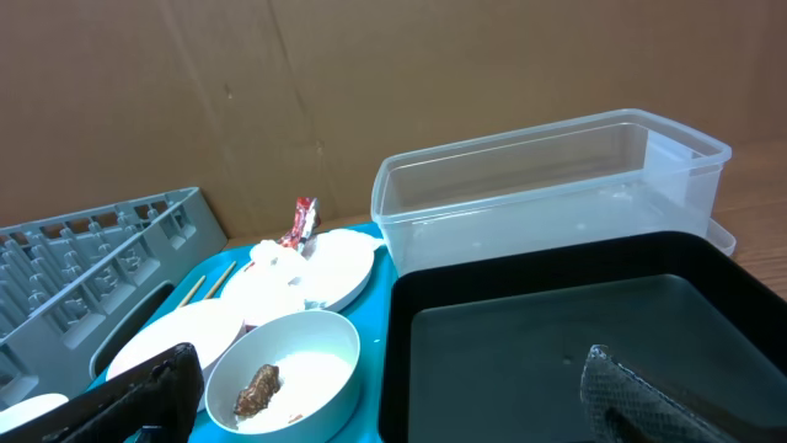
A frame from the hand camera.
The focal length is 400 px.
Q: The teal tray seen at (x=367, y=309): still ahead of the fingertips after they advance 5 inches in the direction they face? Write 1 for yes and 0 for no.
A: 1
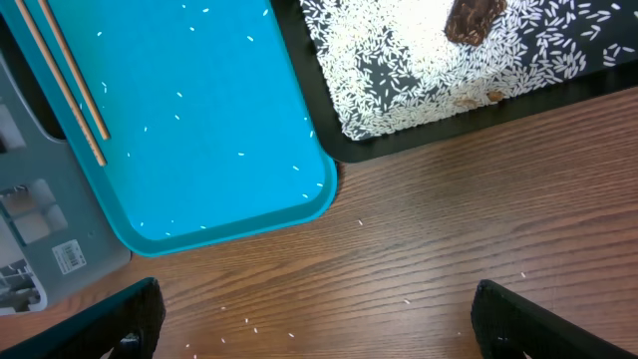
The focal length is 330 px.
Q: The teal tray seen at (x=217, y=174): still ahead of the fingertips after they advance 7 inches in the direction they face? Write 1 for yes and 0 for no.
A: 1
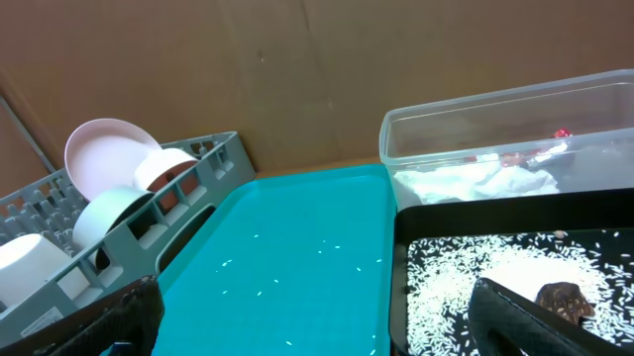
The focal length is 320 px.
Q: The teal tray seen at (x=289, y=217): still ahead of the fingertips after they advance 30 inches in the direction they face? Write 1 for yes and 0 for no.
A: 0
